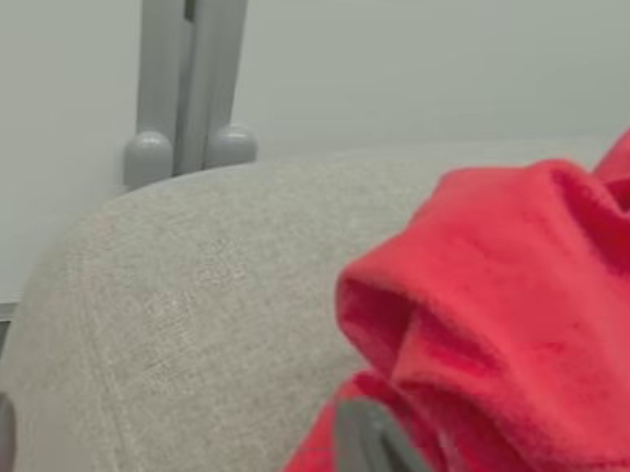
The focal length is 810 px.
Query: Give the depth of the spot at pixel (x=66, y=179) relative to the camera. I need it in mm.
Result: Roughly 631 mm from the viewpoint.
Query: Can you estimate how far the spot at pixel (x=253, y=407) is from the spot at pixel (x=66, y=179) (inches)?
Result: 17.0 in
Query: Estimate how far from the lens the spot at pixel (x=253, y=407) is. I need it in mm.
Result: 251 mm.
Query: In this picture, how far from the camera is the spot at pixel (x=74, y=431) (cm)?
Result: I'd say 26.7 cm.
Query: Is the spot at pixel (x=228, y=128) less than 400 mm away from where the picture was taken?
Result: No.
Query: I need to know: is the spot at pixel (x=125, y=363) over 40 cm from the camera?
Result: No.
